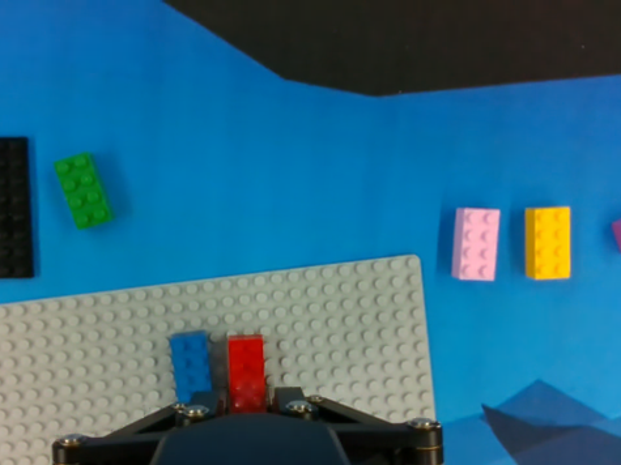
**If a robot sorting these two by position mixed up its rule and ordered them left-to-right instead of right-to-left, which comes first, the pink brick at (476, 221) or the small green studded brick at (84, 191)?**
the small green studded brick

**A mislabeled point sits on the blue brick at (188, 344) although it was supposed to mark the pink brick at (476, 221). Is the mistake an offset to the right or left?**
left

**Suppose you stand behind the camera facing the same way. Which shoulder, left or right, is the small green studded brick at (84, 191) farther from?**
right

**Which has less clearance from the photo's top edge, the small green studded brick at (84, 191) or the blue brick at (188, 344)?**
the small green studded brick

